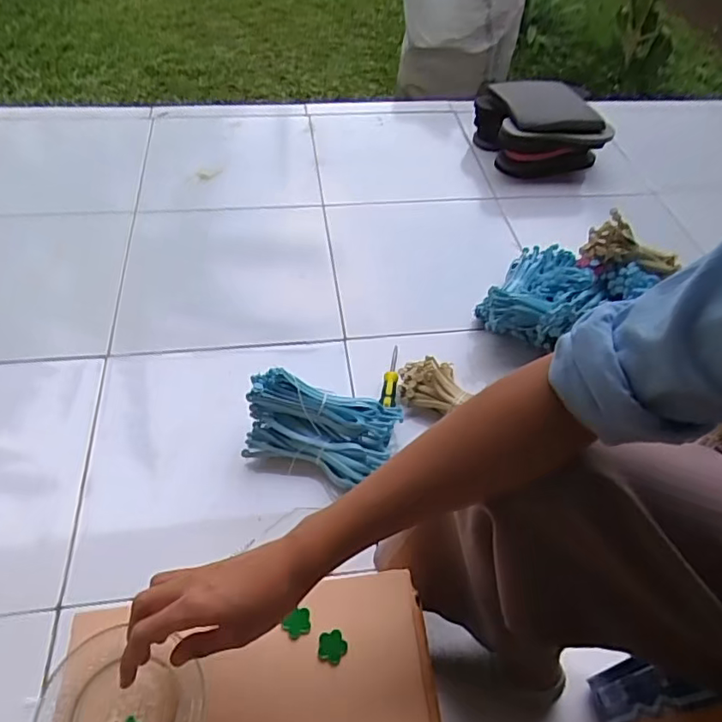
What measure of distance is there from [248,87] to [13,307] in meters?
1.101

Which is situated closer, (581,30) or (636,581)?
(636,581)

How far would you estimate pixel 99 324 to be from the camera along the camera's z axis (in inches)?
59.79

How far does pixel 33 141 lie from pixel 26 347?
51.6 centimetres

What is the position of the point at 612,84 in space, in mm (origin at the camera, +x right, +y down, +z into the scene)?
(835, -918, 1852)

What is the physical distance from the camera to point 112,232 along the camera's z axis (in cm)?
128.4

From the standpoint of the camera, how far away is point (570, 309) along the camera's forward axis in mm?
833

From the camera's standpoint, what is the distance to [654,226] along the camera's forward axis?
56.19 inches

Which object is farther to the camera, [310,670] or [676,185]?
[676,185]

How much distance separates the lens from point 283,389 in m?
0.760

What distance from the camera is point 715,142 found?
1.389m

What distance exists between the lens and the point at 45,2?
7.369 ft

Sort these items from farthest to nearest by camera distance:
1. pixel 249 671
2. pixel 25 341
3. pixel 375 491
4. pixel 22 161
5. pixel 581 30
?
pixel 581 30 → pixel 25 341 → pixel 22 161 → pixel 249 671 → pixel 375 491

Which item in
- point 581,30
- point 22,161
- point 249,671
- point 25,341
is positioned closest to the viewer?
point 249,671

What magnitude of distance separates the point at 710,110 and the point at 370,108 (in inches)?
34.33

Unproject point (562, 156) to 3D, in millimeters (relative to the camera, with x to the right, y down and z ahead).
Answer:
(450, -458, 1249)

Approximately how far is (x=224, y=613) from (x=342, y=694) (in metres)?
0.136

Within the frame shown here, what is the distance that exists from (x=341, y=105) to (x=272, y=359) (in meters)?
0.722

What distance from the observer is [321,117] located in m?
1.325

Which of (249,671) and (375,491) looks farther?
(249,671)

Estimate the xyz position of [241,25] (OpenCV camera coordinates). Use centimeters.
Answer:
(-48.2, -135.2, 224.6)

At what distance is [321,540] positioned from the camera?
0.371m

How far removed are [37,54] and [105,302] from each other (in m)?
1.045
